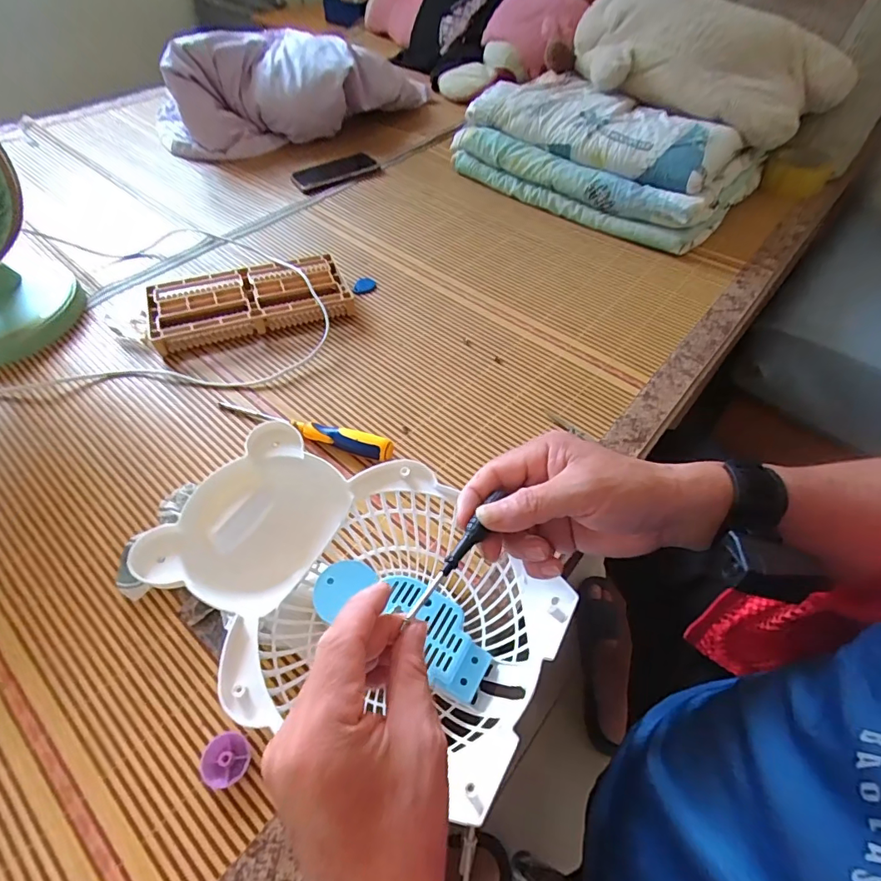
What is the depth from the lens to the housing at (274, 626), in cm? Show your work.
Edges: (135, 537), (524, 714)
Actual span across the view: about 35.7 cm
Span in the image = sqrt((524 - 135)^2 + (714 - 537)^2) = 427 px
Focal length: about 480 px
Distance from the camera = focal length * actual span / span in the image = 480 * 35.7 / 427 = 40.1 cm
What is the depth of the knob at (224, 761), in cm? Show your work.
Edges: (224, 731), (224, 789)
Actual span across the view: about 4.4 cm
Span in the image = 789 - 731 = 58 px
Distance from the camera = focal length * actual span / span in the image = 480 * 4.4 / 58 = 36.4 cm
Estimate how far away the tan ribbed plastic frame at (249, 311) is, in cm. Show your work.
Edges: (148, 329), (346, 285)
Actual span across the view: about 29.1 cm
Span in the image = sqrt((346 - 148)^2 + (329 - 285)^2) = 203 px
Distance from the camera = focal length * actual span / span in the image = 480 * 29.1 / 203 = 68.8 cm
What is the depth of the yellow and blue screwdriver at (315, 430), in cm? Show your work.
Edges: (218, 405), (392, 452)
Actual span across the view: about 20.9 cm
Span in the image = sqrt((392 - 218)^2 + (452 - 405)^2) = 180 px
Distance from the camera = focal length * actual span / span in the image = 480 * 20.9 / 180 = 55.7 cm
